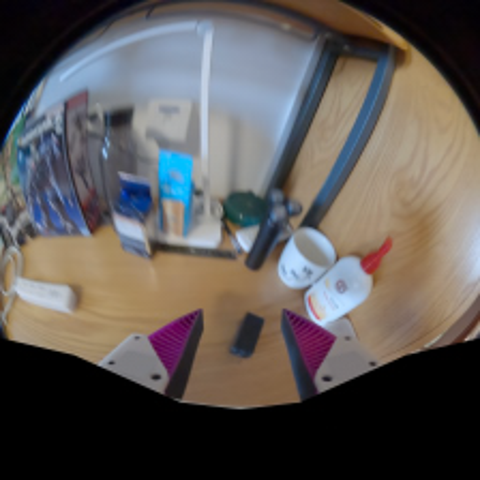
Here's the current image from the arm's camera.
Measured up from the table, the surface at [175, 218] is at 69mm.
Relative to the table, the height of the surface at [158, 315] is 0mm.
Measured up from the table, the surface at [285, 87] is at 334mm.
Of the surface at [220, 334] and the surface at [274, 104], the surface at [220, 334] is lower.
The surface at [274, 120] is 233mm above the table.
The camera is 298mm above the table.
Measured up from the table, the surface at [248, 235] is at 26mm.
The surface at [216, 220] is 30mm above the table.
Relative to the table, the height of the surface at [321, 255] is 73mm.
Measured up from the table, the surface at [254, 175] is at 67mm.
